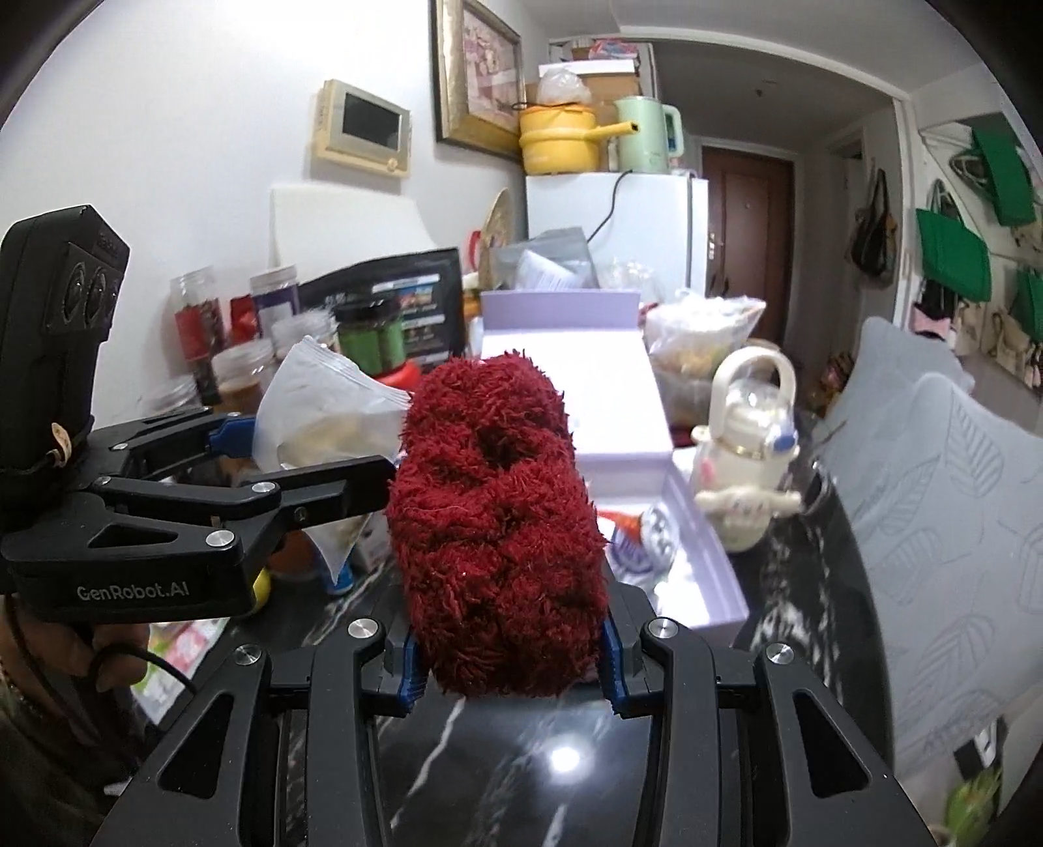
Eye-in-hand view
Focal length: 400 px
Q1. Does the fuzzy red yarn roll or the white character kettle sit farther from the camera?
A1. The white character kettle

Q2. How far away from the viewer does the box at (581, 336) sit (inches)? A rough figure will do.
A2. 21 inches

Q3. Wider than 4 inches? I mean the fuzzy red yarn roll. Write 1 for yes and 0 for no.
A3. 0

